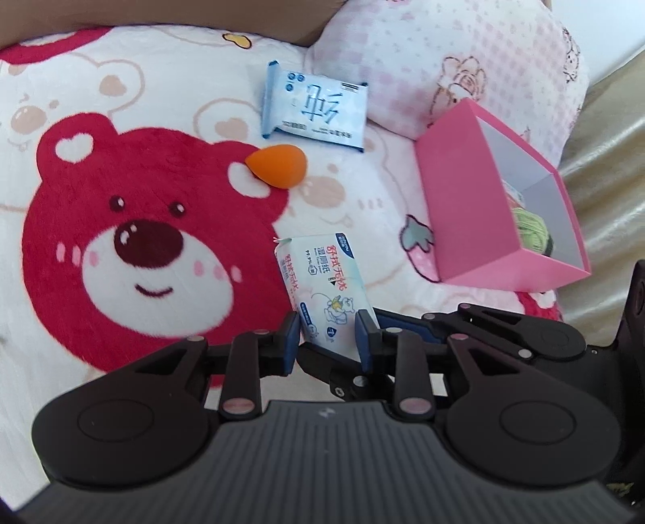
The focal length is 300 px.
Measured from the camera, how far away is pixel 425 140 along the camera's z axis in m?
0.363

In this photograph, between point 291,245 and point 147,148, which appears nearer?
point 291,245

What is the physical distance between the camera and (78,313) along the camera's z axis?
5.83 inches

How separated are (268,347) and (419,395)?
6.4 cm

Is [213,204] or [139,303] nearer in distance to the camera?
[139,303]

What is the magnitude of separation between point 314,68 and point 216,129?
0.165m

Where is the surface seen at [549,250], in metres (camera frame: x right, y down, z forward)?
(0.336, 0.002, 0.359)

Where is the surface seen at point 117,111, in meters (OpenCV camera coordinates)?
(-0.189, -0.125, 0.205)

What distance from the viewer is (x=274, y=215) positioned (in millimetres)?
253

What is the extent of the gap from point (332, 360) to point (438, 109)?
36.1cm

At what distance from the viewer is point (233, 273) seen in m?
0.217

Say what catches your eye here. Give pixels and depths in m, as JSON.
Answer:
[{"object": "pink patterned pillow", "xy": [443, 60], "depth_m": 0.320}, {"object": "blue wipes pack", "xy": [315, 107], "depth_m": 0.285}, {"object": "open pink box", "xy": [463, 210], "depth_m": 0.293}, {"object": "small white wet-wipe pack", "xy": [323, 282], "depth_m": 0.160}, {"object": "orange teardrop sponge", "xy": [277, 165], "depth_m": 0.246}]

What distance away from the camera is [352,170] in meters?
0.313

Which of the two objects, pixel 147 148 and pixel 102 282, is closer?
pixel 102 282

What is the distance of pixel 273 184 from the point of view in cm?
25.5

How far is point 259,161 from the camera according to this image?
24.5cm

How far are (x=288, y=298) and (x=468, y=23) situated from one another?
421 millimetres

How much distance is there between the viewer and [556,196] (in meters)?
0.410
